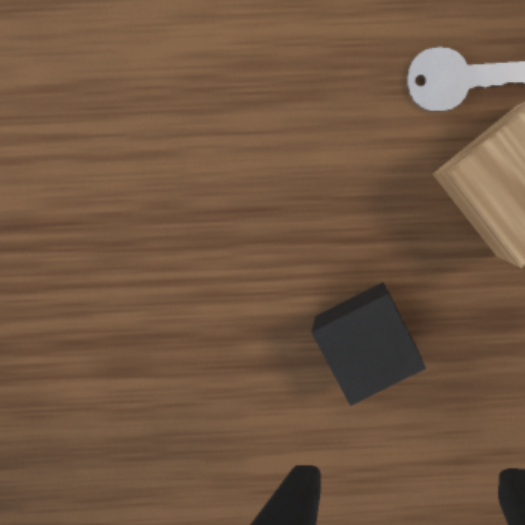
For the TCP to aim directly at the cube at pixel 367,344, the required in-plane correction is one centimetre left and one centimetre up.
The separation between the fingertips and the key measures fifteen centimetres.
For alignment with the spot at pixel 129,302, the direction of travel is left.
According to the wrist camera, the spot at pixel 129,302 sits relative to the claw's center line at two centimetres up.
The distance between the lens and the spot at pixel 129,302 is twenty-five centimetres.
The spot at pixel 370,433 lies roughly twelve centimetres from the fingertips.
